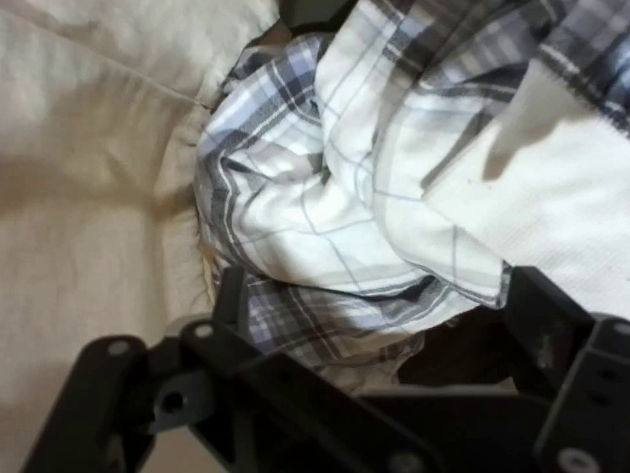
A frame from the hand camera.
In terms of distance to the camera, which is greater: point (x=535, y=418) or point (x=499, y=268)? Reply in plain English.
Out of point (x=535, y=418) and point (x=499, y=268), the one further from the camera is point (x=499, y=268).
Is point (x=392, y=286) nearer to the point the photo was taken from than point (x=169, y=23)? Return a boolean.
false
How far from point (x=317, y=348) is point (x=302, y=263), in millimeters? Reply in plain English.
The distance of point (x=302, y=263) from point (x=317, y=348) is about 58 mm.
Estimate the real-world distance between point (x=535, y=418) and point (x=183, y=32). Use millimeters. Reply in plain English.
The Euclidean distance from point (x=535, y=418) to point (x=183, y=32) measures 242 mm.
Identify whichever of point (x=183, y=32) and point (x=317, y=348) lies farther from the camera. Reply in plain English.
Comparing point (x=183, y=32) with point (x=317, y=348), the object at greater depth is point (x=317, y=348).
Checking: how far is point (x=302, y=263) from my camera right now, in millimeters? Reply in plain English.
Looking through the camera, point (x=302, y=263) is about 285 mm away.
